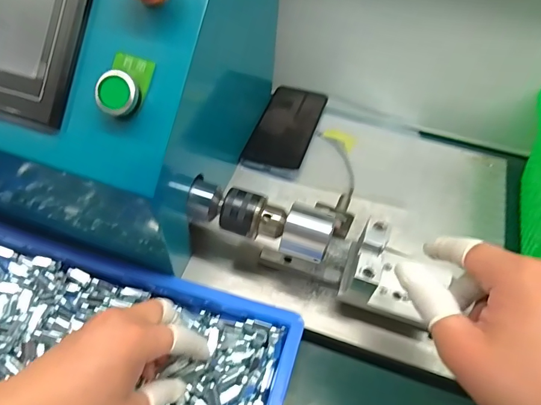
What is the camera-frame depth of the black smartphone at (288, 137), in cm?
50.9
